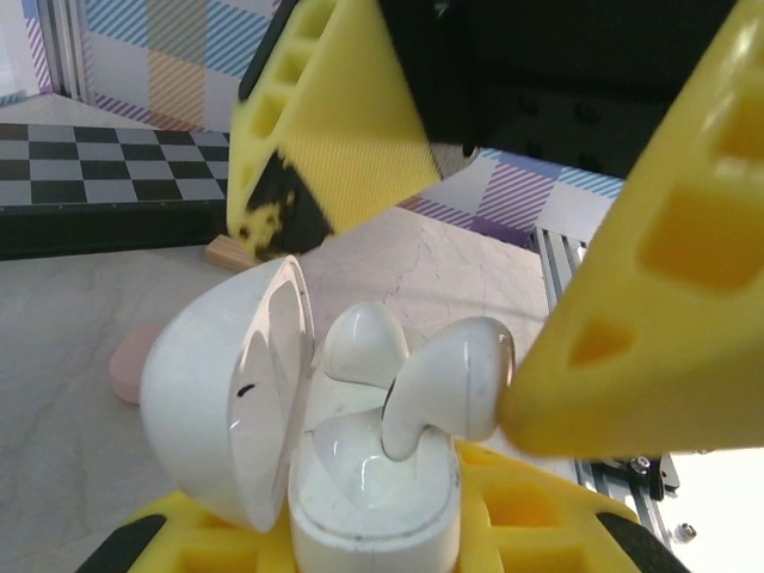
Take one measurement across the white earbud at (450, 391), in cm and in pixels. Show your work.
Physical size ≈ 1.3 cm
Opposite edges: (397, 376), (496, 404)
Size in pixels = √((496 − 397)² + (404 − 376)²) = 103 px
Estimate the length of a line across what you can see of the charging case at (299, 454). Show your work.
Physical size ≈ 2.6 cm
Opposite edges: (226, 519), (378, 386)
Size in pixels = √((378 − 226)² + (519 − 386)²) = 202 px
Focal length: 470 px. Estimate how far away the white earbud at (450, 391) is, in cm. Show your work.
Depth = focal length × physical size ÷ size in pixels = 470 × 1.3 ÷ 103 = 5.9 cm
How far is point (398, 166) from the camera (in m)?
0.12
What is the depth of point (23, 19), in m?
0.62
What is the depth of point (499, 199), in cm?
69.2
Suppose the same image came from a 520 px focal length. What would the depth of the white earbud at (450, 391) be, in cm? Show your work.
Depth = focal length × physical size ÷ size in pixels = 520 × 1.3 ÷ 103 = 6.6 cm
